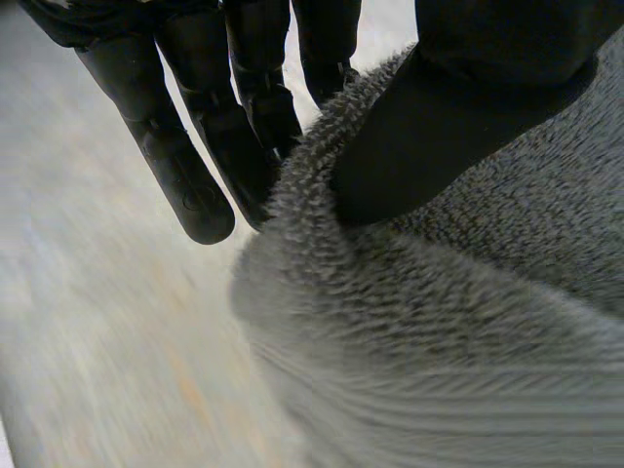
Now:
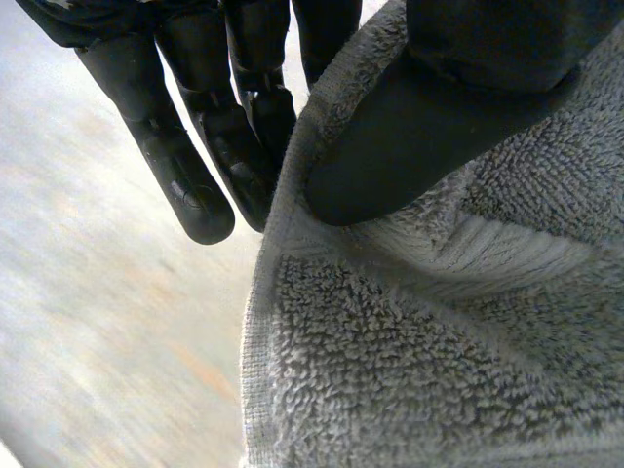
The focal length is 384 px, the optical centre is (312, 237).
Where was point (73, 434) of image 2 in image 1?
[59, 415]
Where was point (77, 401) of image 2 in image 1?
[73, 384]
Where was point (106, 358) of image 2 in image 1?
[110, 351]
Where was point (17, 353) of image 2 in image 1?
[38, 324]
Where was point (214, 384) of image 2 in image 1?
[196, 406]
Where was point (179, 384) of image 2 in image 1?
[165, 396]
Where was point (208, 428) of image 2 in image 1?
[178, 448]
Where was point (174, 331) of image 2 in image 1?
[176, 343]
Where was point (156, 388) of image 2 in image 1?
[144, 394]
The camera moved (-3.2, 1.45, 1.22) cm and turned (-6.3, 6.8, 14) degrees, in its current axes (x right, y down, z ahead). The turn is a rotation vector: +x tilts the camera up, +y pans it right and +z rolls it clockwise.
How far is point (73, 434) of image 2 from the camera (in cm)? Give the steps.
Same point in image 1: (59, 415)
Lens distortion: small
Corrected for the turn = (59, 415) rotated by (6.3, -6.8, -14) degrees = (54, 440)
Shift in x = 54 − 73 = -19 px
Pixels from centre = 54 − 312 = -258 px
Depth = (focal length × move right − pixels from centre × move ahead) ÷ shift = (384 × (-3.2) − (-258) × 1.22) ÷ (-19) = (-1228.8 − (-314.76)) ÷ (-19) = -914.04 ÷ (-19) = 48.1 cm
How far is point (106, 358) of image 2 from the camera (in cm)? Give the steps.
Same point in image 1: (110, 351)
Lens distortion: small
Corrected for the turn = (110, 351) rotated by (6.3, -6.8, -14) degrees = (87, 365)
Shift in x = 87 − 106 = -19 px
Pixels from centre = 87 − 312 = -225 px
Depth = (focal length × move right − pixels from centre × move ahead) ÷ shift = (384 × (-3.2) − (-225) × 1.22) ÷ (-19) = (-1228.8 − (-274.5)) ÷ (-19) = -954.3 ÷ (-19) = 50.2 cm
